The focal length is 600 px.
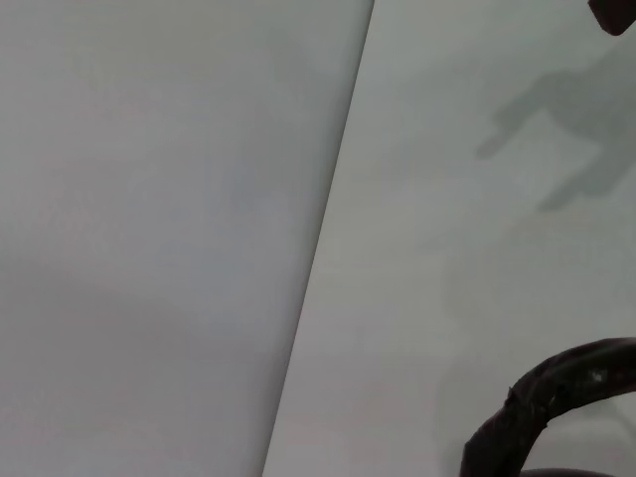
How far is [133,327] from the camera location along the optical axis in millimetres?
362

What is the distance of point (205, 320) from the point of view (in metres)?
0.41

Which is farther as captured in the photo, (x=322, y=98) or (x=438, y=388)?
(x=322, y=98)

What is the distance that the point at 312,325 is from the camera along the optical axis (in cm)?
47.4

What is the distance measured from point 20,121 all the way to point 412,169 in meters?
0.29

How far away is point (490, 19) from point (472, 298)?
25.2 centimetres

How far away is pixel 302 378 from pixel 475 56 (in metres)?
0.30

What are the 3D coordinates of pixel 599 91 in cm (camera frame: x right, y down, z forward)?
(19.8, -10.3, 42.1)

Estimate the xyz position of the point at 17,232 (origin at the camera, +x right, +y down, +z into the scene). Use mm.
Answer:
(-148, -5, 307)

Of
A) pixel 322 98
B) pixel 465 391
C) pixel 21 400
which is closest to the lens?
pixel 21 400

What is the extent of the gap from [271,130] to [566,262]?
0.24 meters

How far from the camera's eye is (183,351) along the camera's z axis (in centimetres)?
39.3

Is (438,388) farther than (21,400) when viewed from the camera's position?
Yes

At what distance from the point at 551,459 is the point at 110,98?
12.67 inches

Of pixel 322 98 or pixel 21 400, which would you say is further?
pixel 322 98

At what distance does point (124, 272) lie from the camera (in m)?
0.36

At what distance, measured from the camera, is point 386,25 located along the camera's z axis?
58.8 cm

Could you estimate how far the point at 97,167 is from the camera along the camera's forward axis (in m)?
0.35

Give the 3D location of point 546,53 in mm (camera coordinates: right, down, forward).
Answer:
(177, -142, 462)

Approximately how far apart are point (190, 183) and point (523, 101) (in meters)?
0.25

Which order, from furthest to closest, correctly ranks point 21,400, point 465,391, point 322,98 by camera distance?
1. point 322,98
2. point 465,391
3. point 21,400

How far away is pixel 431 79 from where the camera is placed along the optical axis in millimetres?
519

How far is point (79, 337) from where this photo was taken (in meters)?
0.33
